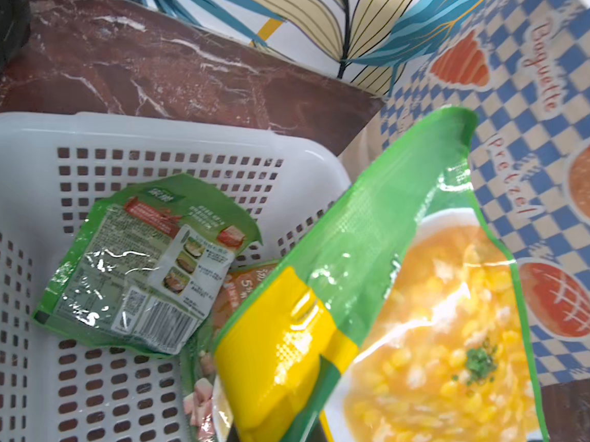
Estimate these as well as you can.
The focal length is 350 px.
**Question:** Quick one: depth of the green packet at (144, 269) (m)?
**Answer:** 0.249 m.

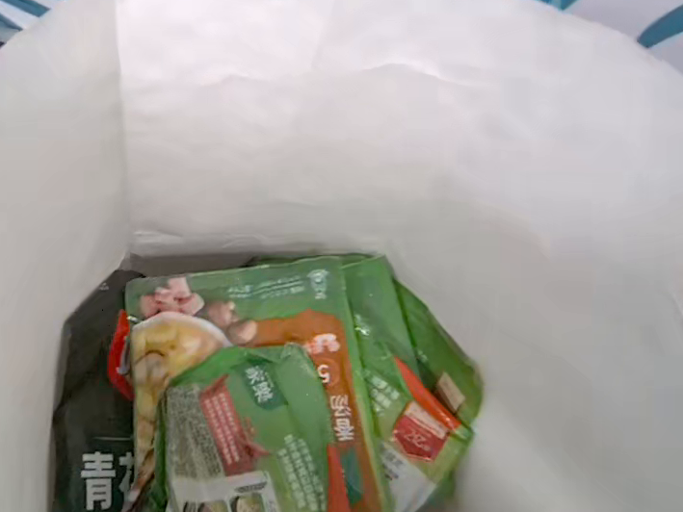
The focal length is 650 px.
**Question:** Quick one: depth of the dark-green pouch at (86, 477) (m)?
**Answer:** 0.313 m.

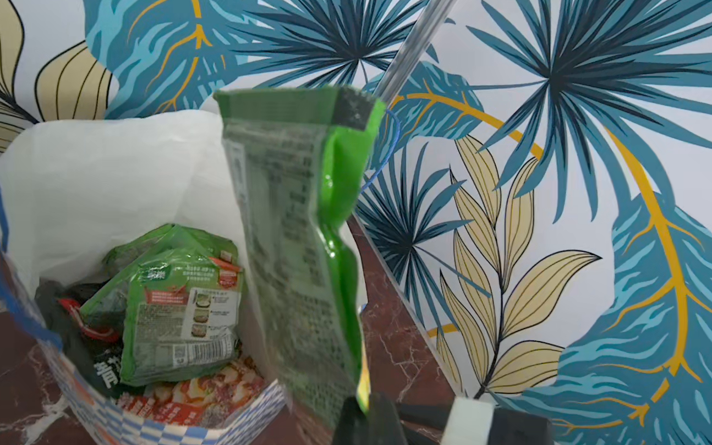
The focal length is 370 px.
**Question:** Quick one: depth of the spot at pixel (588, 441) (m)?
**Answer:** 0.608 m.

